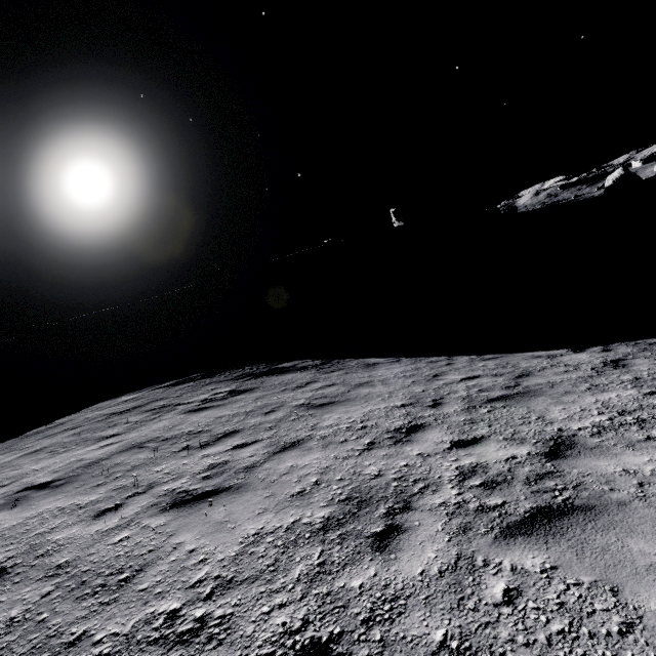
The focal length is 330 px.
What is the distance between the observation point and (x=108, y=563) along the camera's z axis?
356 centimetres

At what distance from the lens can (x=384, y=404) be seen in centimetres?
764

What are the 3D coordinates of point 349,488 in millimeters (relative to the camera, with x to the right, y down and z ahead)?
(268, 2046, 4184)

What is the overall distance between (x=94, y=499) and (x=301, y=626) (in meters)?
4.66

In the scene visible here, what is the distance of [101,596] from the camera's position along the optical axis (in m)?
3.10

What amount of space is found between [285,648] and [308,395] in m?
7.42

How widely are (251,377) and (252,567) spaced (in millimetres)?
10991

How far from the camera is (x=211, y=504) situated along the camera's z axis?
14.5 feet

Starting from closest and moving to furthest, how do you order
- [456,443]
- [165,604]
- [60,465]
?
[165,604]
[456,443]
[60,465]

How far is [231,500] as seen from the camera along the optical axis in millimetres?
4422

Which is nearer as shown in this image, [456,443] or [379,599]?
[379,599]

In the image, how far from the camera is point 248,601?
2.69 meters

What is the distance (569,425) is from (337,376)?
736 centimetres

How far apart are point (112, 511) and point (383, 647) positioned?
440 centimetres

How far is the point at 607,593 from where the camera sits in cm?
221

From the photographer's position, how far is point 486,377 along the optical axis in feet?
28.0

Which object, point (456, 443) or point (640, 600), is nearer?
point (640, 600)

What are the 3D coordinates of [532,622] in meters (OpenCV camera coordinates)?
(1.31, 1.89, 2.11)

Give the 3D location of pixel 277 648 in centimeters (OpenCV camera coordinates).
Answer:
(-35, 220, 225)

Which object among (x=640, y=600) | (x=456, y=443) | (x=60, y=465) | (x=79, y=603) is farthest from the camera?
(x=60, y=465)

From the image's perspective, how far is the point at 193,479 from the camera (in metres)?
5.38

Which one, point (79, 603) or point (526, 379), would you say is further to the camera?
point (526, 379)

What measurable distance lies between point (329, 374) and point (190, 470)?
679cm
